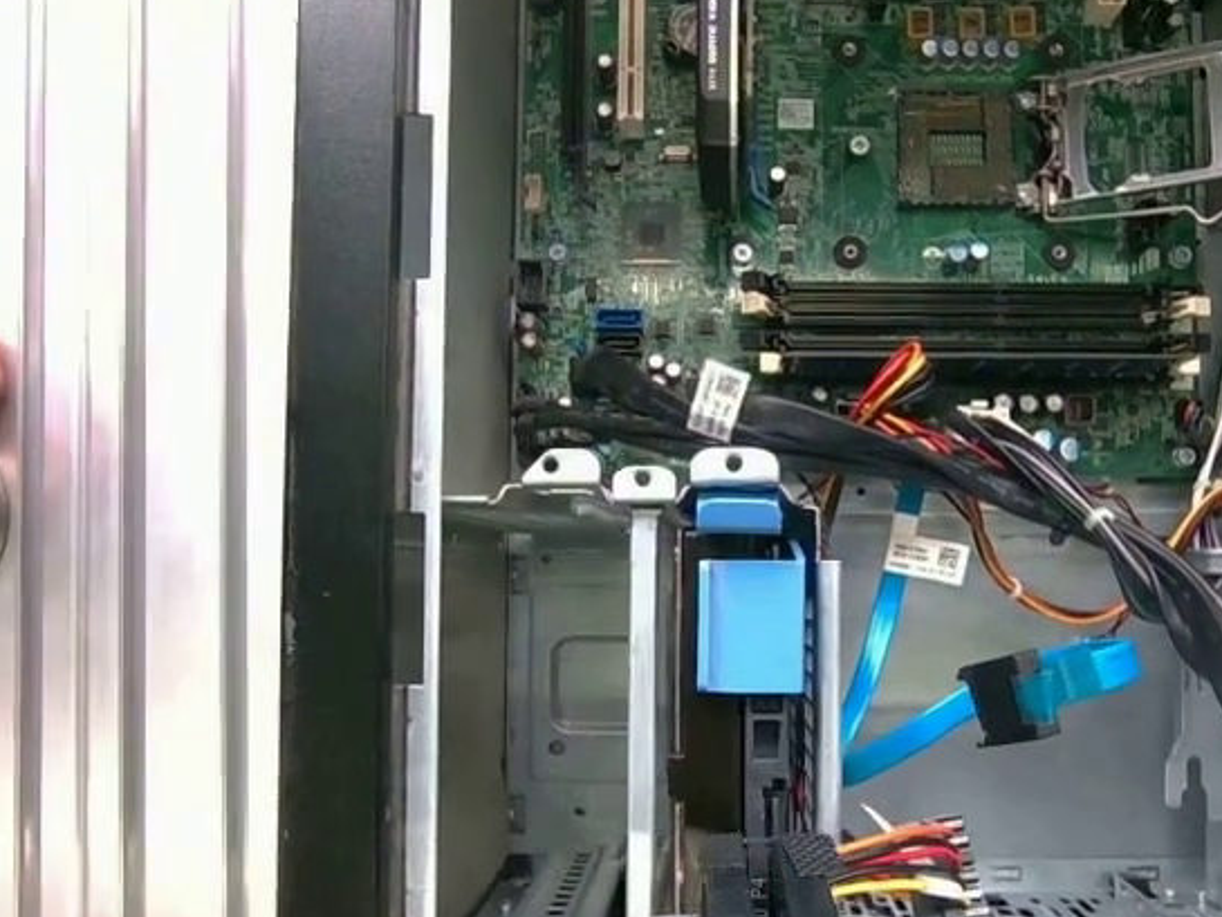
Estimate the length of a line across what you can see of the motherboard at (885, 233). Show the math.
Physical span ≈ 24.3 cm
Opposite edges: (519, 233), (1196, 233)
Span in pixels = 1196 − 519 = 677 px
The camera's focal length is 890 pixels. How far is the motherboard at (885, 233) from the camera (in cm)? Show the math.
Distance = focal length × physical span / span in pixels = 890 × 24.3 / 677 = 31.9 cm
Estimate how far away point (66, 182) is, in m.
0.343
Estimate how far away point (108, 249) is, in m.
0.342
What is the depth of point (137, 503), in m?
0.339
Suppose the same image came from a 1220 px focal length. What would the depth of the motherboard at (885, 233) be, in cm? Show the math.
Distance = focal length × physical span / span in pixels = 1220 × 24.3 / 677 = 43.8 cm
